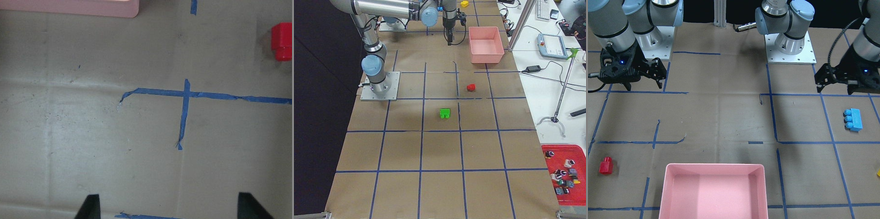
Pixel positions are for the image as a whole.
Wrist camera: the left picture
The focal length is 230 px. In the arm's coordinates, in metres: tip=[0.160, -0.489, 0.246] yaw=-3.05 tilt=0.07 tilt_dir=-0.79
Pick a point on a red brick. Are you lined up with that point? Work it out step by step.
Red brick: pixel (286, 39)
Going straight down, the gripper lands at: (164, 140)
Offset right in the image ≈ 0.191 m
Offset up in the image ≈ 0.164 m
Image right, in the arm's axes = (cos(yaw), sin(yaw)) = (cos(-3.05), sin(-3.05)) = (-0.996, -0.091)
Image up, in the arm's axes = (-sin(yaw), cos(yaw)) = (0.091, -0.996)
Move = offset right × image right + offset up × image up = 0.191 × (-0.996, -0.091) + 0.164 × (0.091, -0.996) = (-0.175, -0.181) m
New position = tip + move = (0.160, -0.489) + (-0.175, -0.181) = (-0.015, -0.670) m
Length of the move = √((-0.175)² + (-0.181)²) = 0.252 m
Lined up (within 0.02 m)? 0.252 ≥ 0.02, so no
